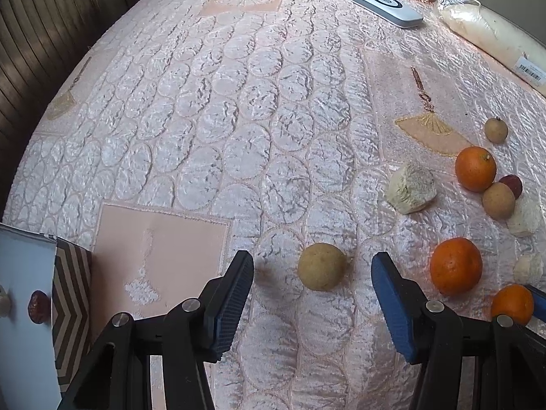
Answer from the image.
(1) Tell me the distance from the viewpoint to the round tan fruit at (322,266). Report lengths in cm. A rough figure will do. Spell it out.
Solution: Twelve centimetres.
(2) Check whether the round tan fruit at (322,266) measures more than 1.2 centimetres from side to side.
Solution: Yes.
